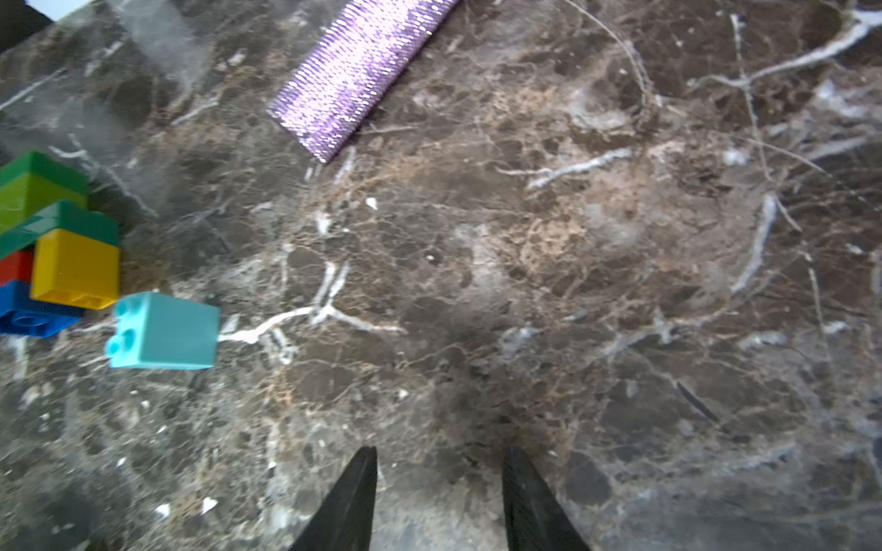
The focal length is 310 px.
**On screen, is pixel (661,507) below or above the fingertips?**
Pixel (661,507) appears below the fingertips in the image.

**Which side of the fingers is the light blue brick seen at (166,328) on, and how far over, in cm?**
For the light blue brick seen at (166,328): 13.3 cm to the left.

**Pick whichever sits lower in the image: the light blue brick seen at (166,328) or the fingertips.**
The fingertips are lower in the image.

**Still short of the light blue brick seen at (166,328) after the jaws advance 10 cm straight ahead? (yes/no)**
No

